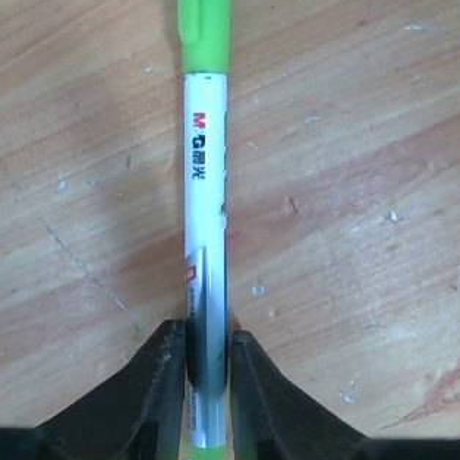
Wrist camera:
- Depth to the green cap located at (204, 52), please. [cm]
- 12.9 cm
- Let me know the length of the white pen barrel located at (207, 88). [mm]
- 94 mm
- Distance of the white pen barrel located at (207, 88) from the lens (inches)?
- 5.2 in
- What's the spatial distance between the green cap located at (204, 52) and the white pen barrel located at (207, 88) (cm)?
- 0.8 cm
